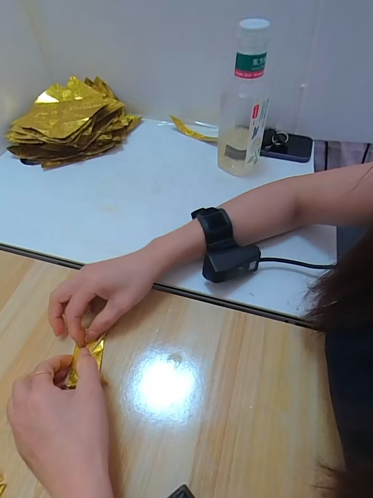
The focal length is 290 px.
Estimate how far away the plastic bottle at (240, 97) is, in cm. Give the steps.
Opposite edges: (261, 19), (233, 175)
Real size ≈ 24.3 cm
Size in pixels = √((261 - 233)² + (175 - 19)²) = 158 px
Depth = focal length × real size / size in pixels = 290 × 24.3 / 158 = 44.6 cm
